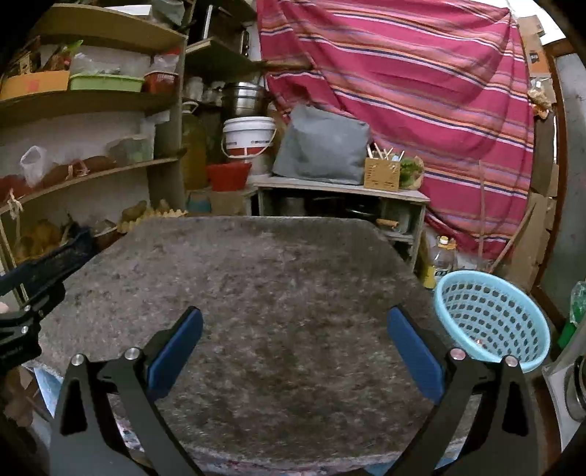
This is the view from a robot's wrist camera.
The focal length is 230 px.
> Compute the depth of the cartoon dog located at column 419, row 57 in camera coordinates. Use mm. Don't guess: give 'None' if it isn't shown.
None
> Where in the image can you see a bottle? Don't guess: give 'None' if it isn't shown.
column 441, row 260
